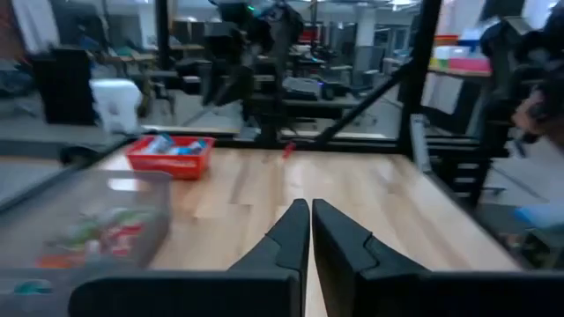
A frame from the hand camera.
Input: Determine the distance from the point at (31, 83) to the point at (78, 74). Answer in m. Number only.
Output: 1.335
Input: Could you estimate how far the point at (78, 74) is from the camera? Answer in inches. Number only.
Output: 139.4
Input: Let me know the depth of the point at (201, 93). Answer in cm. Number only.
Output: 46.5
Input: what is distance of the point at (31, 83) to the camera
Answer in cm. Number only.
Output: 417.9
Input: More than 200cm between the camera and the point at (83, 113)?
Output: Yes.
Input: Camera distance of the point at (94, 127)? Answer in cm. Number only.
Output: 379.1
